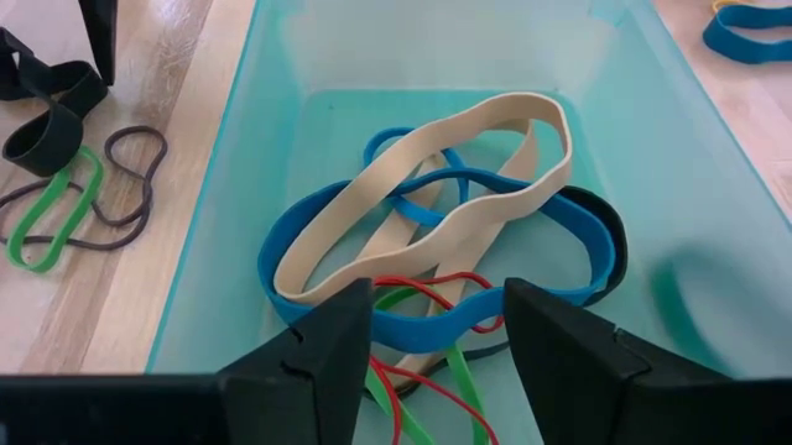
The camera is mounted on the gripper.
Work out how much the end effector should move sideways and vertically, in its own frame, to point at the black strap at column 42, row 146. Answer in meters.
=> It's 0.181 m left and 0.024 m up in the gripper's frame.
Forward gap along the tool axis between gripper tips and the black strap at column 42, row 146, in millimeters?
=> 95 mm forward.
